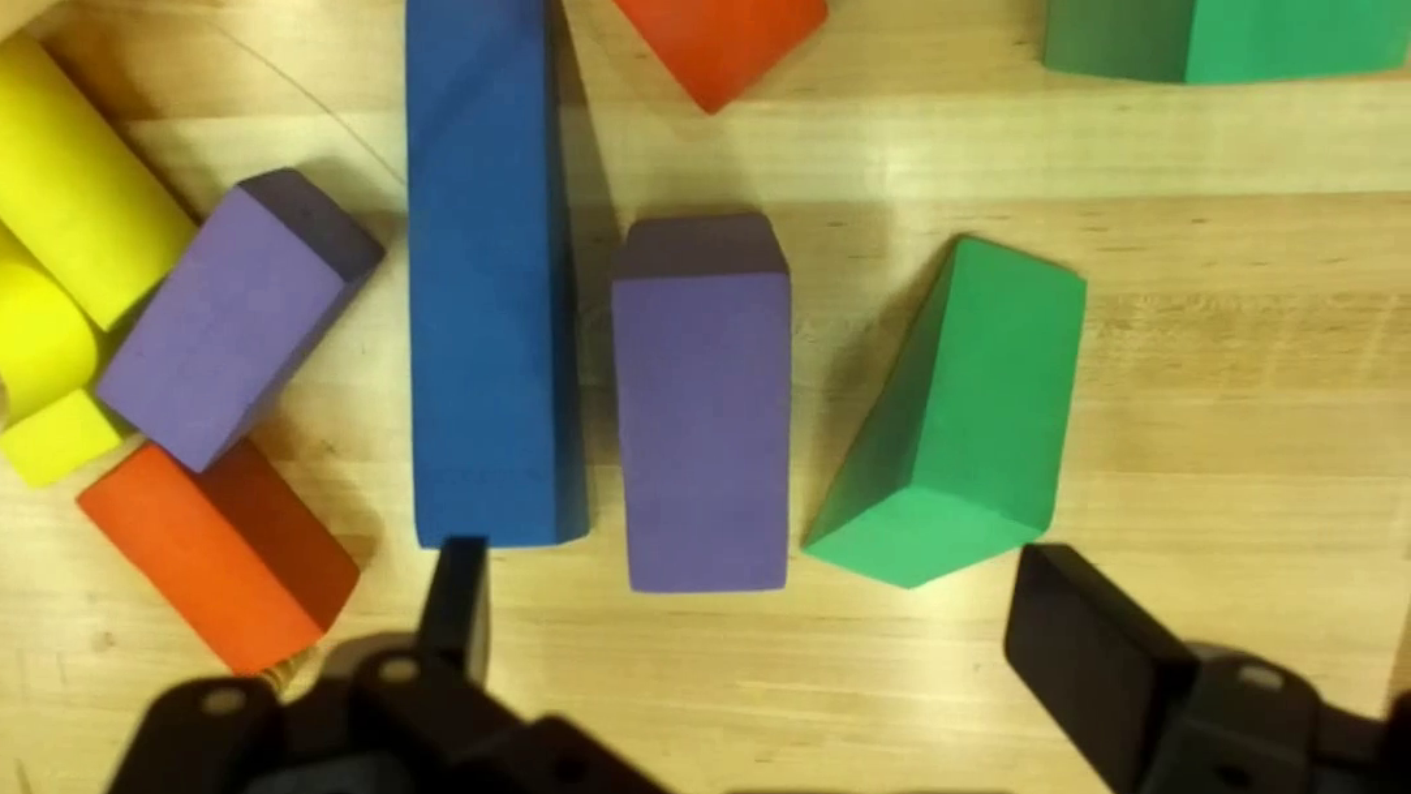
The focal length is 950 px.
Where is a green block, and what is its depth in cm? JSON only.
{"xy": [945, 490], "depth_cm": 23.0}
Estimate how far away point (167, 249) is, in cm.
25.9
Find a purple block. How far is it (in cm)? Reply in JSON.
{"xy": [701, 278], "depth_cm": 19.4}
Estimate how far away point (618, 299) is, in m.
0.198
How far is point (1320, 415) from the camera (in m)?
0.266
